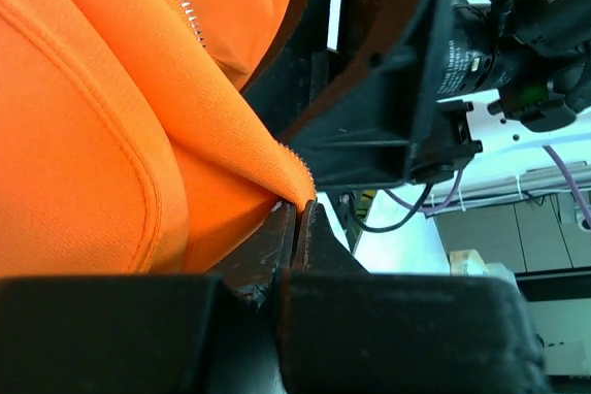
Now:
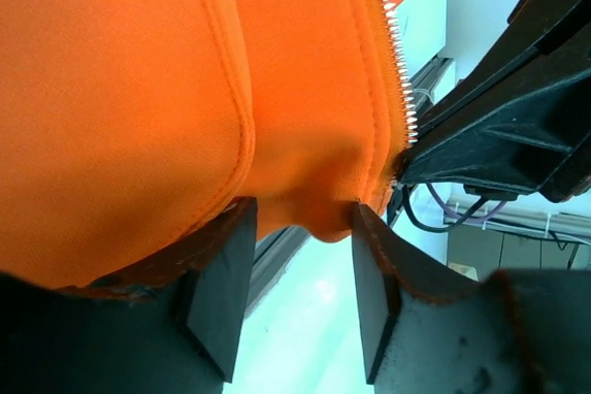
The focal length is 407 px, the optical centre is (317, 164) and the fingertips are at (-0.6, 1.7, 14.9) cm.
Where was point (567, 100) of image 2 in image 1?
[387, 102]
